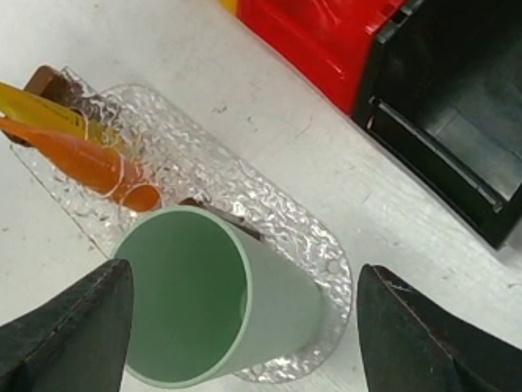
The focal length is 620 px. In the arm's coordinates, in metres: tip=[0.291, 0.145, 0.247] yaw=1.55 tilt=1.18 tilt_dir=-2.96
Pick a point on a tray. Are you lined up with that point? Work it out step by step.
Tray: at (224, 165)
Where the gripper would land if lowered straight down: (428, 333)
Gap right in the picture ≈ -0.138 m
Gap up in the picture ≈ 0.123 m
Picture right, in the arm's axes = (cos(yaw), sin(yaw)) = (cos(1.55), sin(1.55)) = (0.021, 1.000)
Picture up, in the arm's axes = (-sin(yaw), cos(yaw)) = (-1.000, 0.021)
Move = gap right × picture right + gap up × picture up = -0.138 × (0.021, 1.000) + 0.123 × (-1.000, 0.021) = (-0.126, -0.135) m
Goal = tip + move = (0.291, 0.145) + (-0.126, -0.135) = (0.165, 0.010) m
Distance to move = √((-0.126)² + (-0.135)²) = 0.185 m
Lined up (within 0.02 m)? 0.185 ≥ 0.02, so no
